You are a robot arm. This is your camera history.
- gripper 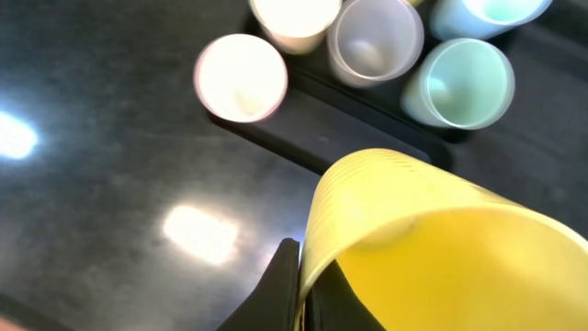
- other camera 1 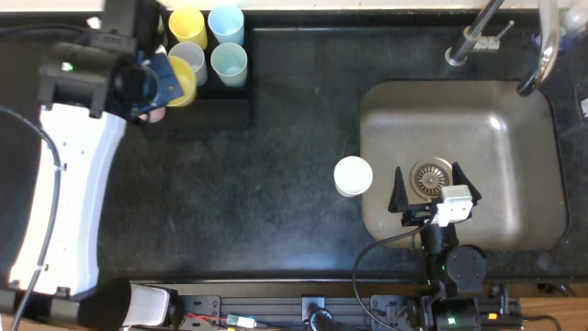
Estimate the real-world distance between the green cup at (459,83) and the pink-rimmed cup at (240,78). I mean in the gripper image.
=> 221 millimeters
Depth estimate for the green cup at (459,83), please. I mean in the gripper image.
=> 302 millimeters
